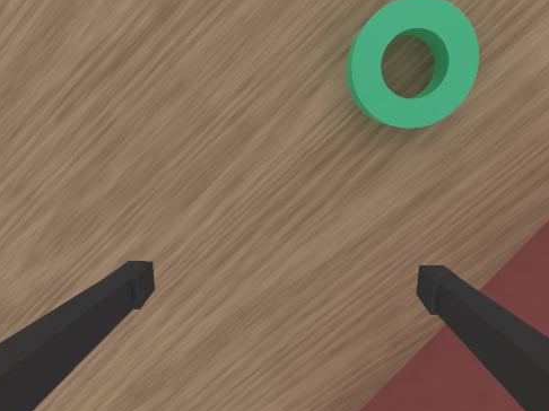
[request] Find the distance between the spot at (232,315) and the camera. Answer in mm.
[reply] About 244 mm from the camera.
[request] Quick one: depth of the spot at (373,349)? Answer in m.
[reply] It's 0.245 m away.
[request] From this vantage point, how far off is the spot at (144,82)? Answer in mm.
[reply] 210 mm, roughly.
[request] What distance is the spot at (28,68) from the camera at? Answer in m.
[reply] I'd say 0.211 m.
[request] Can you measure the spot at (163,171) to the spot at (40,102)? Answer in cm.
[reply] The distance is about 7.6 cm.
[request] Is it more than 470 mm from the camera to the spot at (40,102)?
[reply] No
